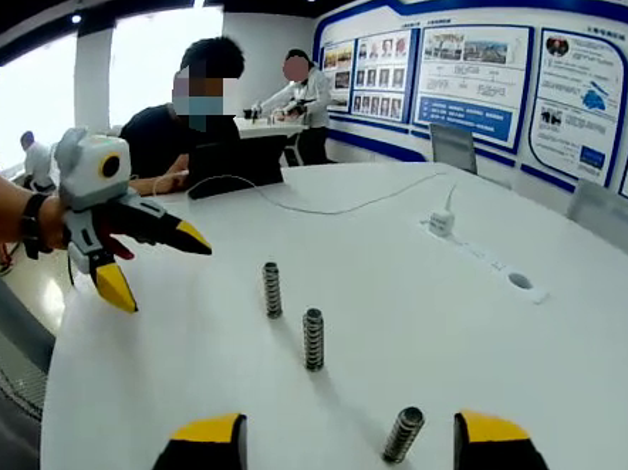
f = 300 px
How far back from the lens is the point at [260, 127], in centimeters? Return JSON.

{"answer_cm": 213.4}

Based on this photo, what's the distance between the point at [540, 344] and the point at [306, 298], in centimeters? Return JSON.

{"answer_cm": 27.0}

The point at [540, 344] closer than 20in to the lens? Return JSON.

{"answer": true}

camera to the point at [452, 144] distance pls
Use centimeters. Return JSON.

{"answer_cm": 184.4}

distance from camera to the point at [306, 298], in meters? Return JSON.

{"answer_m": 0.318}

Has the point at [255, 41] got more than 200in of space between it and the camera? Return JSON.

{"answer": false}

